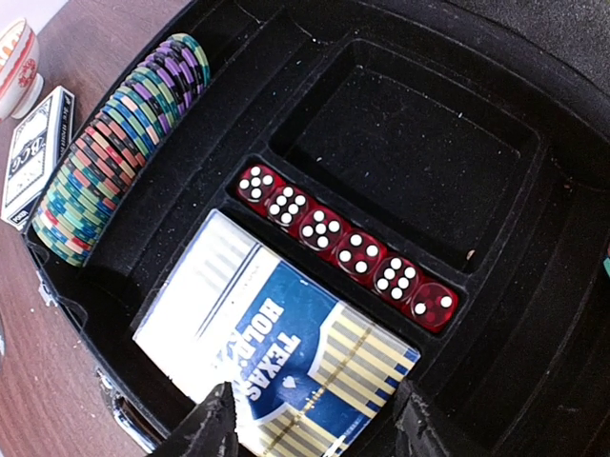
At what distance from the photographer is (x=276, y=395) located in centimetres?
9.9

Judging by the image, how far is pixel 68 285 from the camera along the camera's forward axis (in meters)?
0.121

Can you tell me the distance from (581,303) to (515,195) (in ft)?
0.164

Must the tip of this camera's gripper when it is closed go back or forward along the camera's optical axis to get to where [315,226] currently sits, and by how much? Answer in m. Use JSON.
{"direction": "forward", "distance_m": 0.025}

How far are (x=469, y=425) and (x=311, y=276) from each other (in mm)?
86

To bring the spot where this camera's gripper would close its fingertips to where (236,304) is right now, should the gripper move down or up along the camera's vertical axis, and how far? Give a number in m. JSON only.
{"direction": "up", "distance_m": 0.027}

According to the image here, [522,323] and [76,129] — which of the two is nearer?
[522,323]

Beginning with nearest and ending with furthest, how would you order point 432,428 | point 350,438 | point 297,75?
point 432,428 → point 350,438 → point 297,75

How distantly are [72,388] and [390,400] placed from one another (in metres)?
0.182

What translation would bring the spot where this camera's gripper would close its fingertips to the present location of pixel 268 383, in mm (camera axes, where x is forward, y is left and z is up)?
(9, 16, 1)

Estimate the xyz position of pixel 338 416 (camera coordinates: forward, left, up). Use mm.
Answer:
(95, -10, -63)

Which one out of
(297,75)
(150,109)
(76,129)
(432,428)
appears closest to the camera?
(432,428)

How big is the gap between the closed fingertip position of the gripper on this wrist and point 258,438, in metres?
0.029

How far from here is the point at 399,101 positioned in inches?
5.46

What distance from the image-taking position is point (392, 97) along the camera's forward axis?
0.458 feet

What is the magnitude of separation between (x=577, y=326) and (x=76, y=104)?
1.076 feet

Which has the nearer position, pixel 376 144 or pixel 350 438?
pixel 350 438

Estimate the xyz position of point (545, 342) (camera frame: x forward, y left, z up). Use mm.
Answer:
(93, -88, -43)

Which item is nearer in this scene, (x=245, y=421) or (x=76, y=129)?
(x=245, y=421)

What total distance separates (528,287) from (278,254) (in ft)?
0.327

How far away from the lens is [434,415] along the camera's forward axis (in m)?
0.067

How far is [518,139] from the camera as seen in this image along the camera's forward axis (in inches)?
4.61

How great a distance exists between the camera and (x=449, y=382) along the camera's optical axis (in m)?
0.106

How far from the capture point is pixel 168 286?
0.116m

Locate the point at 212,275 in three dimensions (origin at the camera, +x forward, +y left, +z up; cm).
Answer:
(11.3, 3.5, -1.8)

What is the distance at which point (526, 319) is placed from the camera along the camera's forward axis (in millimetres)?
103

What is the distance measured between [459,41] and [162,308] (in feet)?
0.528
